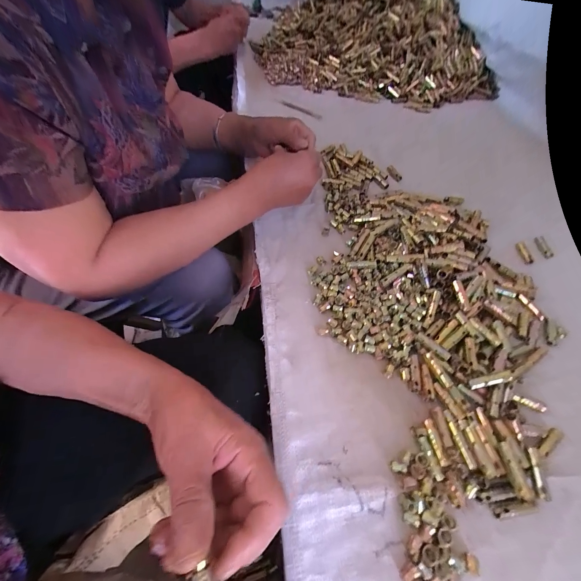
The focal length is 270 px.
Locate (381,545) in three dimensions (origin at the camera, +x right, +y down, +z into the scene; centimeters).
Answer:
(7.7, 21.5, 22.9)

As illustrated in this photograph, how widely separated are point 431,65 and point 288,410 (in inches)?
39.44

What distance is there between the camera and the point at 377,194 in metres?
0.492

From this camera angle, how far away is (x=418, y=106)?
0.762m

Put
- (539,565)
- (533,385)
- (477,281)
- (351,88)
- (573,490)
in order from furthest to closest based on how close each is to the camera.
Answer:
1. (351,88)
2. (477,281)
3. (533,385)
4. (573,490)
5. (539,565)

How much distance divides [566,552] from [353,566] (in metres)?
0.180

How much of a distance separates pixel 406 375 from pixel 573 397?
19.9 centimetres

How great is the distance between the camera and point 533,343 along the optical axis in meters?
0.342

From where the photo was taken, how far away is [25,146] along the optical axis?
22.4 cm

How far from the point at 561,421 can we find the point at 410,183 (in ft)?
1.736

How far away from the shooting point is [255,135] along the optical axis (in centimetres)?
50.2

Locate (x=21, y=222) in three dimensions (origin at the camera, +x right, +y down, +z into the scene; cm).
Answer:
(-24.1, -6.1, 24.3)

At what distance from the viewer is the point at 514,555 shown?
0.228m

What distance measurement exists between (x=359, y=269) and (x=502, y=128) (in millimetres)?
744

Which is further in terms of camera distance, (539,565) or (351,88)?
(351,88)

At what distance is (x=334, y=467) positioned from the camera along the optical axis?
256 mm

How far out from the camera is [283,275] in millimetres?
367

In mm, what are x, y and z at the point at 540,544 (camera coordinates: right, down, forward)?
(214, 217, 231)

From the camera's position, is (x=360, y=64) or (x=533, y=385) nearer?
(x=533, y=385)

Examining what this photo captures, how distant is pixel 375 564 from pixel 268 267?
0.314 m

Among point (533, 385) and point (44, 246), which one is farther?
point (533, 385)

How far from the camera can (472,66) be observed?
0.794 metres

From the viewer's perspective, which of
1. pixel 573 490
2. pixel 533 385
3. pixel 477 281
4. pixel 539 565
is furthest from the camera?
pixel 477 281
